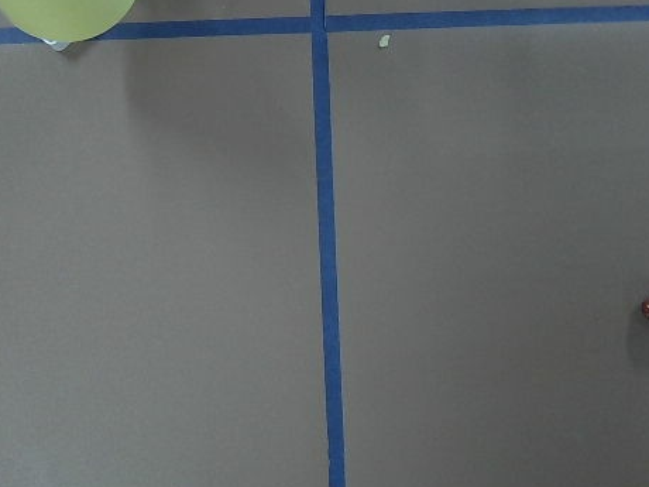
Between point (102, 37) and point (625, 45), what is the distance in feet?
1.039

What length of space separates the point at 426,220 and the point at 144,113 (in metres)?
0.182

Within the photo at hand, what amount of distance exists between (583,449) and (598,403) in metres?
0.030

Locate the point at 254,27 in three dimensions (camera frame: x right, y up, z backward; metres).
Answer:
(-0.042, 0.130, -0.393)

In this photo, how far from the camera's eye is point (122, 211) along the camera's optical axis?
0.389 m

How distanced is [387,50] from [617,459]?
286 millimetres

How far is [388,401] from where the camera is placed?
1.320 ft

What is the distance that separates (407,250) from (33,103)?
24.2 cm

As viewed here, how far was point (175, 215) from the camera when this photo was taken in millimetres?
391

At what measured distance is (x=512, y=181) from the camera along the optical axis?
40.5cm

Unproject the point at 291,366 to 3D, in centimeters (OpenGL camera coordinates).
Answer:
(-2.0, -7.4, -39.8)

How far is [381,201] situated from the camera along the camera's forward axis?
0.400 m

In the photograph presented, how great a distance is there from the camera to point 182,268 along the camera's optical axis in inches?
15.43

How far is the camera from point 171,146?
390 mm

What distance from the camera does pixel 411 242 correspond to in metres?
0.402

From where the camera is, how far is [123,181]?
1.275ft

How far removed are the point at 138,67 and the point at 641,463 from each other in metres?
0.389

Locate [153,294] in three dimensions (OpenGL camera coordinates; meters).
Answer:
(-0.103, -0.031, -0.391)
